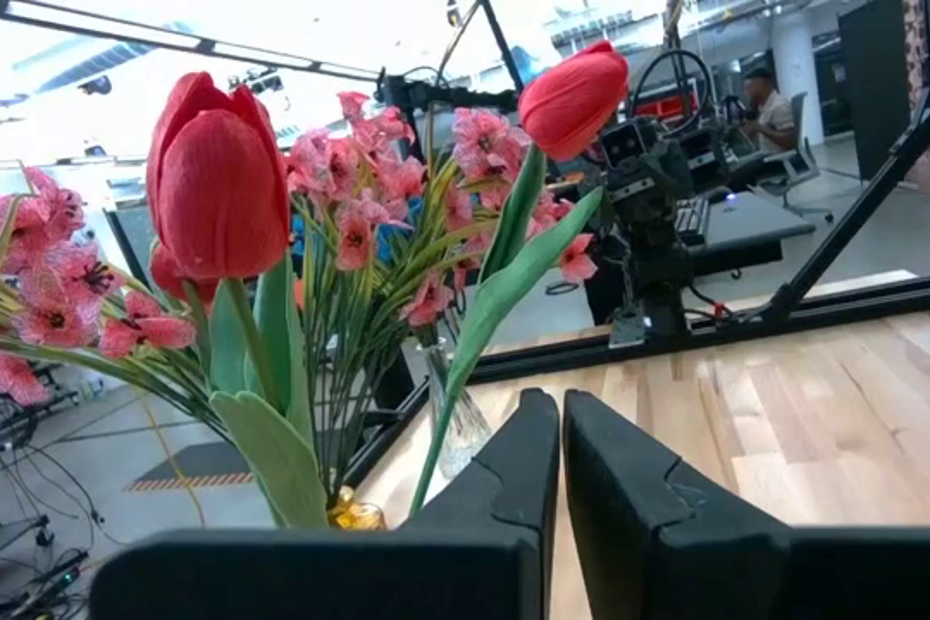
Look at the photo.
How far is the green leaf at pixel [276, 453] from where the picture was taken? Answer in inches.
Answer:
6.1 inches.
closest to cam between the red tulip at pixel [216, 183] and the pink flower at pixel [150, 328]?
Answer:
The red tulip.
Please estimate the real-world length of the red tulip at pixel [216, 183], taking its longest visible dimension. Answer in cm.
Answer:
4.4 centimeters.
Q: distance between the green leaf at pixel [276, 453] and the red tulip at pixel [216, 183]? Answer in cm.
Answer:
7.6 centimeters.
